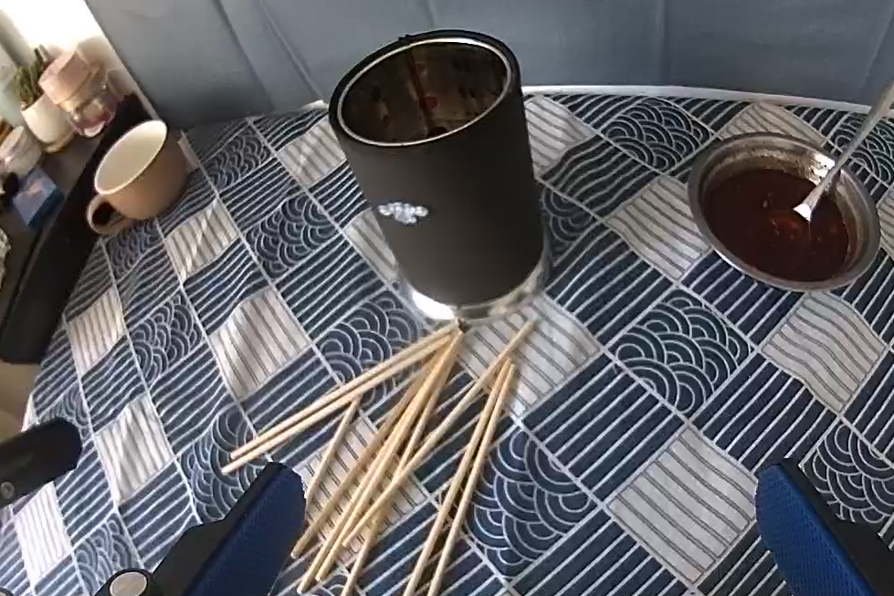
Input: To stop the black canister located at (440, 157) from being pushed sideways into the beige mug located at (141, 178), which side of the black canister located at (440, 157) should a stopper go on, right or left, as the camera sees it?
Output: left
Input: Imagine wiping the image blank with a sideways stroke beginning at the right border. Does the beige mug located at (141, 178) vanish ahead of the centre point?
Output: no
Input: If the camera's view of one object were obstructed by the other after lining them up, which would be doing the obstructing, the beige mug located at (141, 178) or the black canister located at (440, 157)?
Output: the black canister
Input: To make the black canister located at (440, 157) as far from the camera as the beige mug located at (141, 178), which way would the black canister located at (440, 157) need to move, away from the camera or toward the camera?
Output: away from the camera
